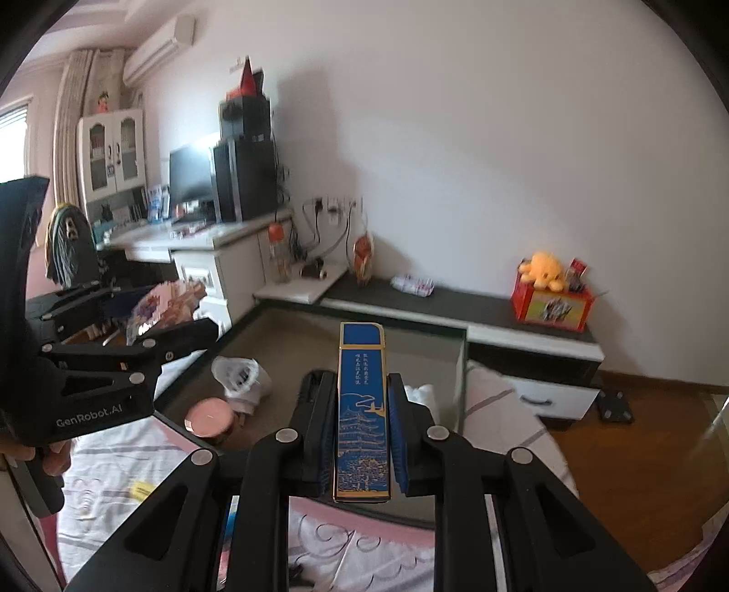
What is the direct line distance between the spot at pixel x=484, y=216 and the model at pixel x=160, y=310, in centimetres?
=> 116.9
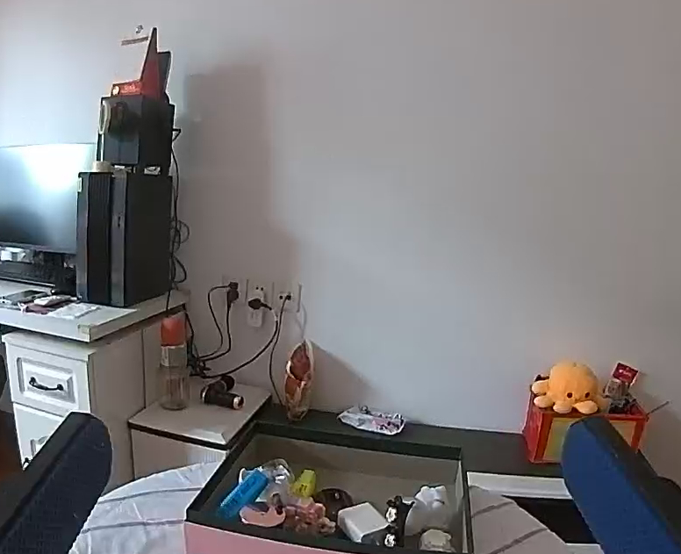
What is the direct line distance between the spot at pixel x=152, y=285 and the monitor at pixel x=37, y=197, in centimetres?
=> 55.4
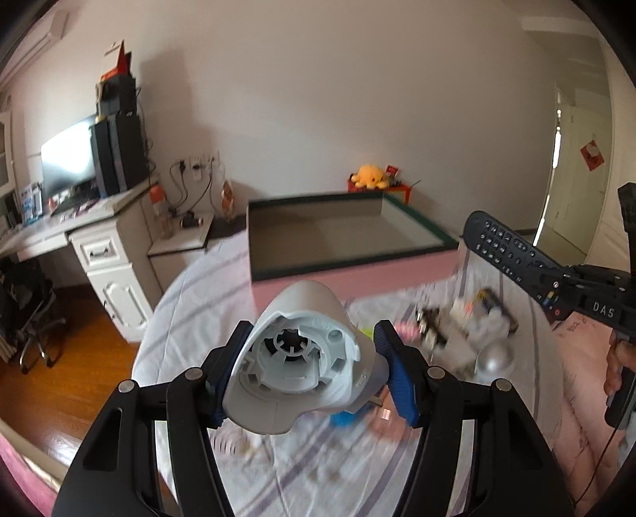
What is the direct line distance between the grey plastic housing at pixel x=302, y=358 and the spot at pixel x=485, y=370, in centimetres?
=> 19.0
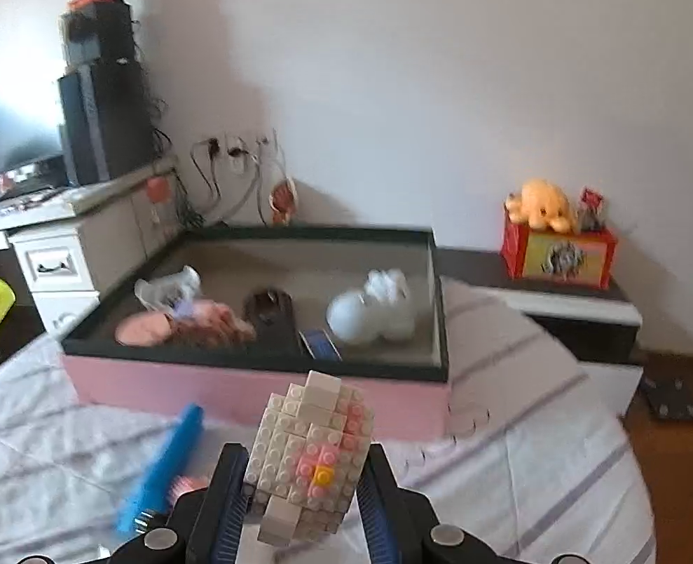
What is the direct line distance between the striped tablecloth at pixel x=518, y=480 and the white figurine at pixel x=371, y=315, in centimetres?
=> 15.8
